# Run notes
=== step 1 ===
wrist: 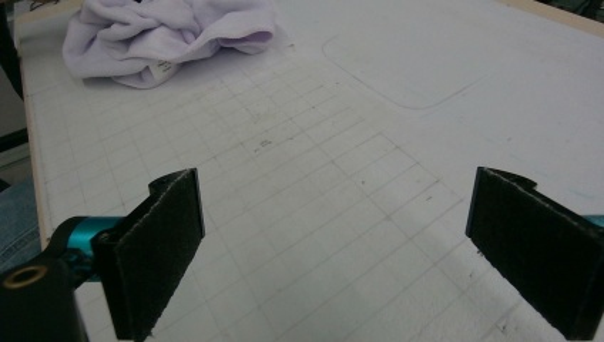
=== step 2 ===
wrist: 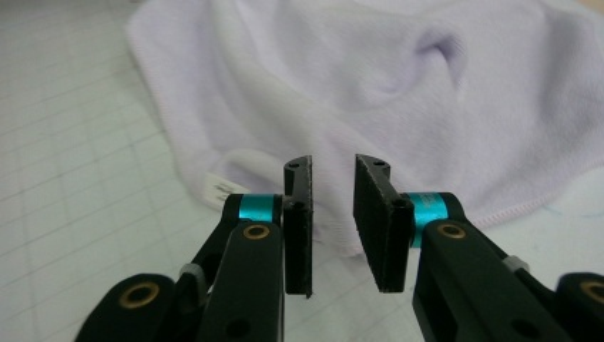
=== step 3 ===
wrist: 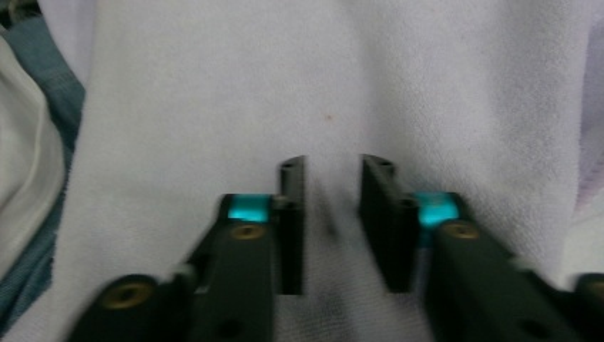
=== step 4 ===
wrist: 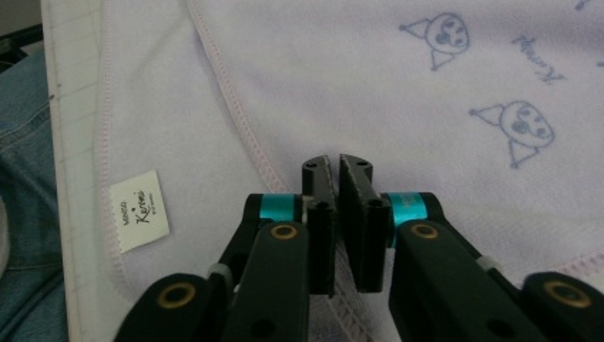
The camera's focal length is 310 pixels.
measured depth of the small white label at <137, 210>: 4.7 in.
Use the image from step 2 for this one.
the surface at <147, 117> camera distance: 9.0 in.
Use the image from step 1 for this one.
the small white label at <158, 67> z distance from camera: 12.3 in.
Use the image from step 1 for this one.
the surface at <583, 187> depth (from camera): 7.9 in.
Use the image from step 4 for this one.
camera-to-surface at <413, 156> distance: 4.7 in.
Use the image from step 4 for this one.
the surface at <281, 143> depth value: 5.1 in.
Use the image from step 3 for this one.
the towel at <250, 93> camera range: 6.5 in.
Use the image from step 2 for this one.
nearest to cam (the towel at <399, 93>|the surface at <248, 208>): The surface at <248, 208>.
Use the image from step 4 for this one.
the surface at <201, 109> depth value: 5.5 in.
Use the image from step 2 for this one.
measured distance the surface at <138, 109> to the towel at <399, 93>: 7.6 in.
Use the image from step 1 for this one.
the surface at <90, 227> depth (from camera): 2.9 in.
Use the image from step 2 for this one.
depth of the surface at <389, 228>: 3.1 in.
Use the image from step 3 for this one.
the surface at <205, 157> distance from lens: 6.2 in.
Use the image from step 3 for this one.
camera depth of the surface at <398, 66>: 5.3 in.
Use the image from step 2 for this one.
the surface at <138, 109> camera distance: 9.1 in.
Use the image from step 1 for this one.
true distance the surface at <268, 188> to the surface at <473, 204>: 5.7 in.
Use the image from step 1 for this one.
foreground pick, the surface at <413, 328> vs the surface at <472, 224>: The surface at <472, 224>.
